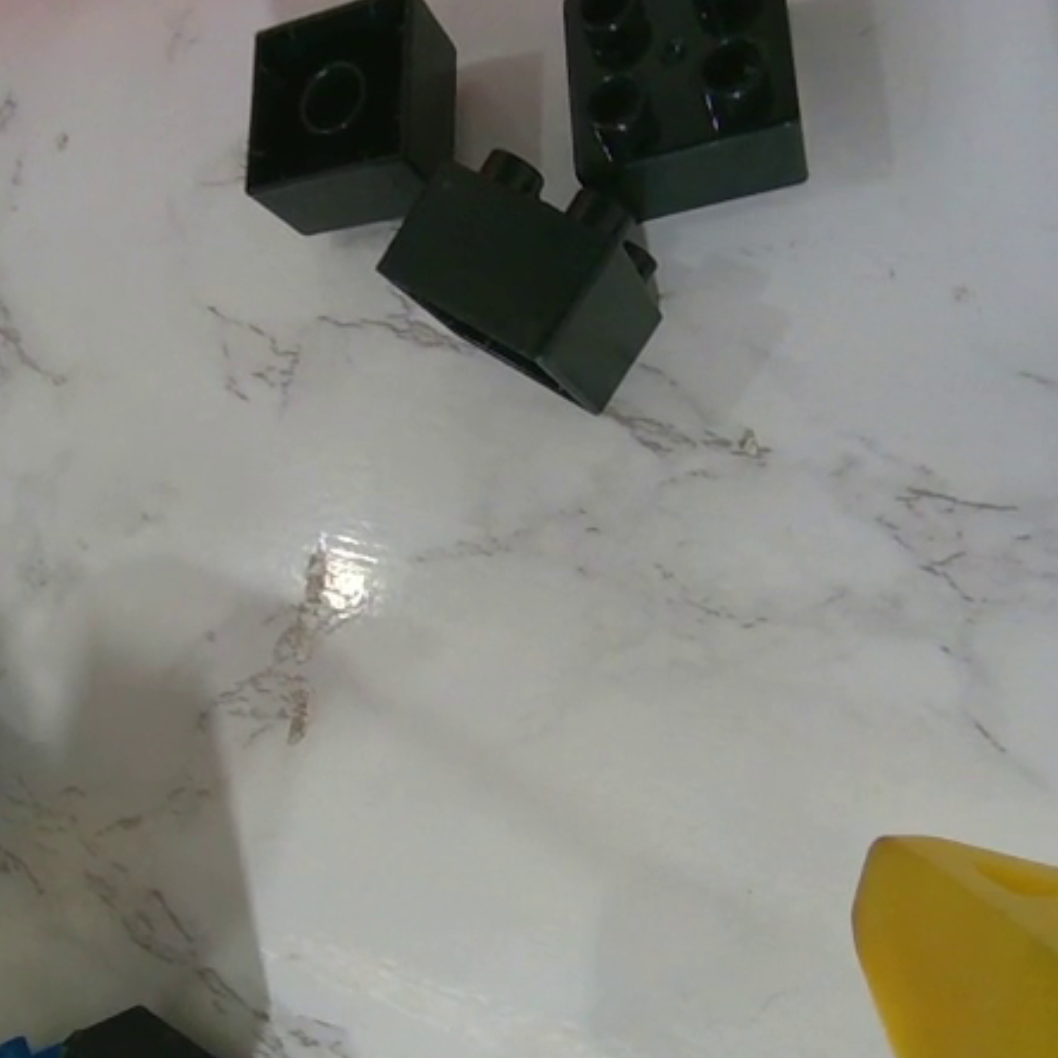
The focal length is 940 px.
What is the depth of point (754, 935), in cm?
13.2
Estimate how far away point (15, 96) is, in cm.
23.4
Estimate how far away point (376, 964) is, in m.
0.16
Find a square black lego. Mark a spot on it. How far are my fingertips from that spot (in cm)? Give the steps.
Where the fingertips would meet: at (397, 882), depth: about 9.3 cm
Square black lego: at (353, 110), depth: about 15.8 cm
Forward = object depth - fingertip depth = 15.8 - 9.3 = 6.5 cm
Right of the fingertips: about -0.7 cm
Down from the fingertips: about -10.6 cm
Distance = sqrt(forward^2 + right^2 + down^2) = sqrt(6.5^2 + (-0.7)^2 + (-10.6)^2) = 12.5 cm
